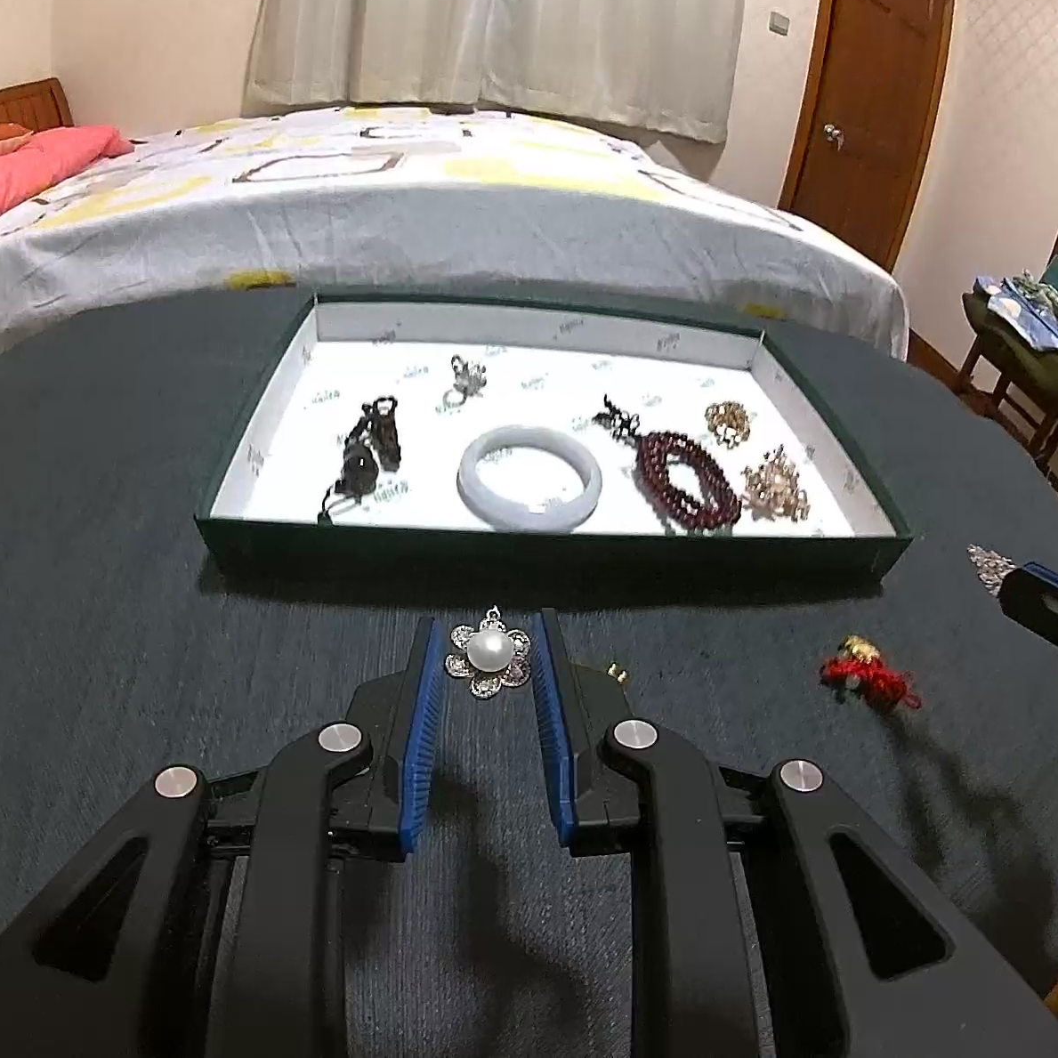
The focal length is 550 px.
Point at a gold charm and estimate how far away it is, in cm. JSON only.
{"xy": [730, 421], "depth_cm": 31.0}
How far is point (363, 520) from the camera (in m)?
0.237
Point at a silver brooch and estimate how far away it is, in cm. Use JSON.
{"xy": [493, 658], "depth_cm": 12.1}
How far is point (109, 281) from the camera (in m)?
0.466
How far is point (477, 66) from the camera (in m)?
1.358
